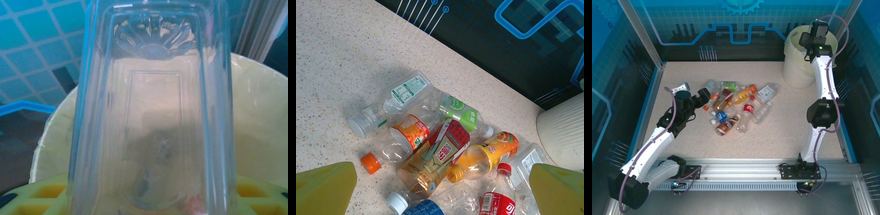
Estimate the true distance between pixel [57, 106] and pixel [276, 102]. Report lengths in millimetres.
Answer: 303
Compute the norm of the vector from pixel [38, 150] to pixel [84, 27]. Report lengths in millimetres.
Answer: 152
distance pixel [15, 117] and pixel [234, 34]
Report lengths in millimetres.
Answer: 386
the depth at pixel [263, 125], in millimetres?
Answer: 190
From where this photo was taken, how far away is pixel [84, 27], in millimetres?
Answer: 216
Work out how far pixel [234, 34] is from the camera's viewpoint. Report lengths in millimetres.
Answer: 292
